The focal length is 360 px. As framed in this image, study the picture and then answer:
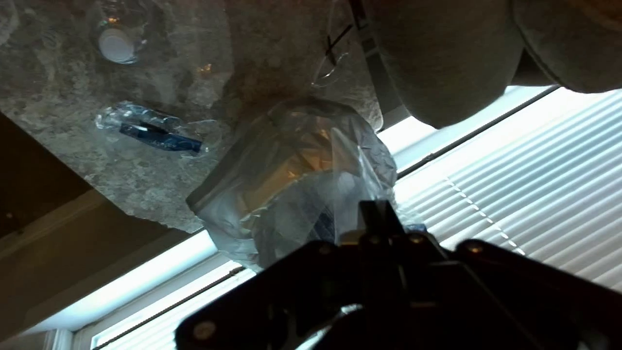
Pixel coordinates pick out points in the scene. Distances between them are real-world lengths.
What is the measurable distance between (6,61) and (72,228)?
0.84 meters

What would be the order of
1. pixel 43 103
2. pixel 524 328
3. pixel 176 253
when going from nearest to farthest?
pixel 524 328, pixel 43 103, pixel 176 253

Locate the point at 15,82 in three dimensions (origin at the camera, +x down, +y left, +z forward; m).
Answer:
(-0.131, 0.410, 0.491)

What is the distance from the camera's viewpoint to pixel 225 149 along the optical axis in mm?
662

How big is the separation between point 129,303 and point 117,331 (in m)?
0.07

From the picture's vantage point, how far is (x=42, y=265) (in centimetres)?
106.5

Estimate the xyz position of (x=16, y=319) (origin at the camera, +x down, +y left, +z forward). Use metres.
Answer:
(0.354, 0.740, 0.888)

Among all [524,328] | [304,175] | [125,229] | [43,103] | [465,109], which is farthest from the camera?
[125,229]

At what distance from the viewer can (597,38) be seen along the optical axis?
400 millimetres

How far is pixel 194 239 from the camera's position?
0.85 metres

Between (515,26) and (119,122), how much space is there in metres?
0.58

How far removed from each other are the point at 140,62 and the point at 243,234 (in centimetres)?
30.7

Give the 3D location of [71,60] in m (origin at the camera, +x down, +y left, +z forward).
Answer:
(-0.164, 0.338, 0.497)

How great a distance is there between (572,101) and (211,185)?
783 millimetres

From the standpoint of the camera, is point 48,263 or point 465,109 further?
point 48,263

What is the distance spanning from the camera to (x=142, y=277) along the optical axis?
2.843 ft

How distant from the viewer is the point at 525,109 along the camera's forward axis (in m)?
0.81

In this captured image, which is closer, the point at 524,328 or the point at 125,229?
the point at 524,328

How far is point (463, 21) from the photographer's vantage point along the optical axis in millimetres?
497

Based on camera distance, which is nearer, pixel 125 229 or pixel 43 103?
pixel 43 103

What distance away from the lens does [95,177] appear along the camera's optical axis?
612mm

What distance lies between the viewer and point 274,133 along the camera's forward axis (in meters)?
0.44

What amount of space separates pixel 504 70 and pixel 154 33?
0.54 meters
